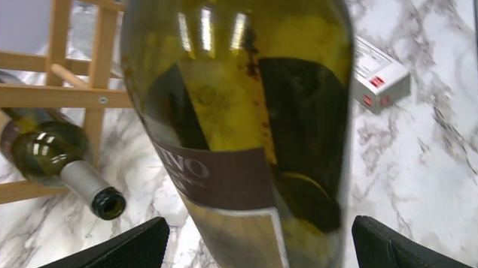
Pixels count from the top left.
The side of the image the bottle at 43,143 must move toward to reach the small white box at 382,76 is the right.
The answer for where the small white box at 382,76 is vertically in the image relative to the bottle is up.
